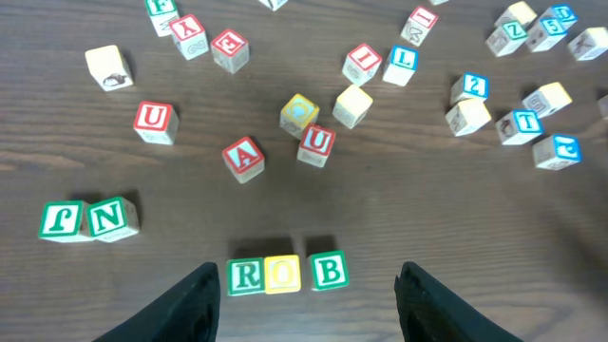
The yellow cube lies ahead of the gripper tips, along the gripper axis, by 23.8 centimeters.
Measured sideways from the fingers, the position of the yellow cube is 0.7 centimeters left.
